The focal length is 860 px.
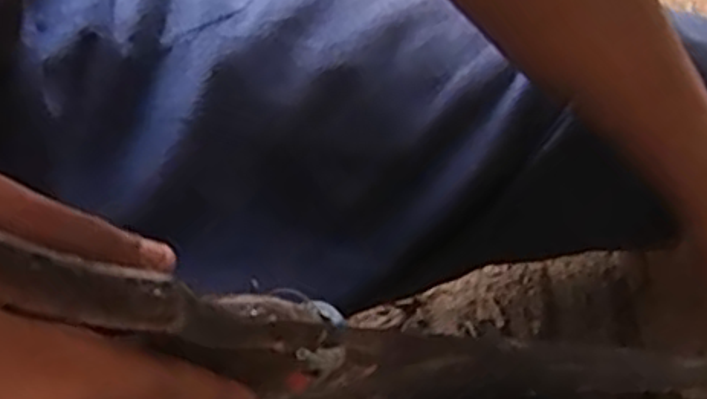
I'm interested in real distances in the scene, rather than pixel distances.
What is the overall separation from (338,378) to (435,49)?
0.564 ft

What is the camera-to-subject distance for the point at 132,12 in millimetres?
370

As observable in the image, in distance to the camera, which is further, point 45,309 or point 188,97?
point 188,97

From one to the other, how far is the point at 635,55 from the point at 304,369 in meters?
0.188

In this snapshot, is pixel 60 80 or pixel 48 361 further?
pixel 60 80

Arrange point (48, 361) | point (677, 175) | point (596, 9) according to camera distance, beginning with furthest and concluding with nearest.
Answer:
point (677, 175)
point (596, 9)
point (48, 361)

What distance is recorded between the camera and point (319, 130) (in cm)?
39.4

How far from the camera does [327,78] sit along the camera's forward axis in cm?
39.2

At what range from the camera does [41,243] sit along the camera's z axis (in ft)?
0.752

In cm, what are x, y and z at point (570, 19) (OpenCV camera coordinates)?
(8.5, -7.1, 34.0)

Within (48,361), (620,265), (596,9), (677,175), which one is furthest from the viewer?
(620,265)

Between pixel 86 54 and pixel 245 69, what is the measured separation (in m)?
0.064

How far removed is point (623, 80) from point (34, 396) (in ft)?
0.850

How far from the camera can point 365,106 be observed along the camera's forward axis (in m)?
0.399

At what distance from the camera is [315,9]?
399 millimetres

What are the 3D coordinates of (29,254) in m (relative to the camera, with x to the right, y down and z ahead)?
(-0.081, 0.014, 0.223)

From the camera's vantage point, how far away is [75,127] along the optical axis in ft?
1.123

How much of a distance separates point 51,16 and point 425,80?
0.159m

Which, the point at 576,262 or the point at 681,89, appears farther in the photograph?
the point at 576,262

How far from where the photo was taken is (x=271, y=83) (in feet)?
1.251

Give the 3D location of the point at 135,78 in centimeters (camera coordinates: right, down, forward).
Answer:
(-8.7, -4.8, 35.9)

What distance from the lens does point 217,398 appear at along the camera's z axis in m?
0.270

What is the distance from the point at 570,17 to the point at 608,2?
0.015 meters
